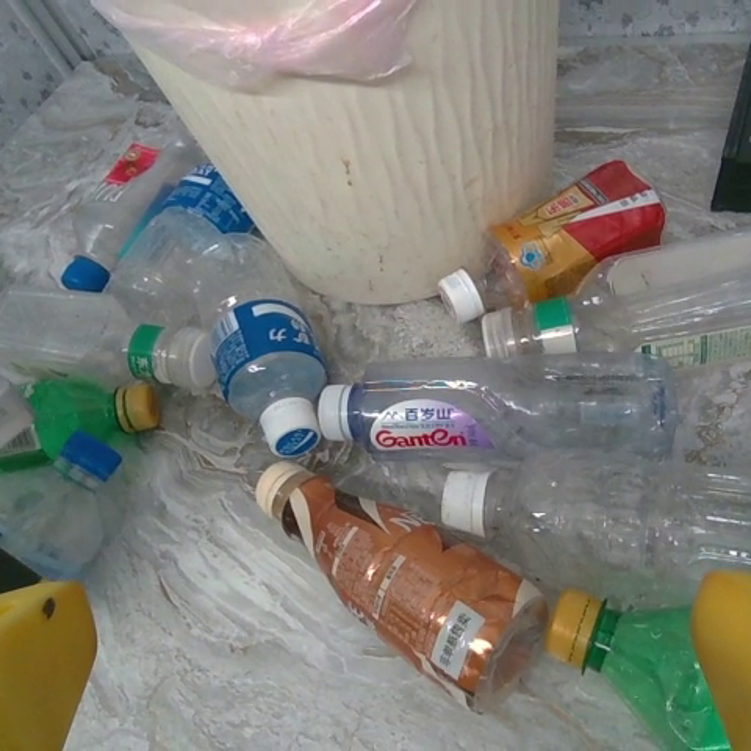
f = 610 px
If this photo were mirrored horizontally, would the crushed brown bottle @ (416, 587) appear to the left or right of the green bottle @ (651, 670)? right
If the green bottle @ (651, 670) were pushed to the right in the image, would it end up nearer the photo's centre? no
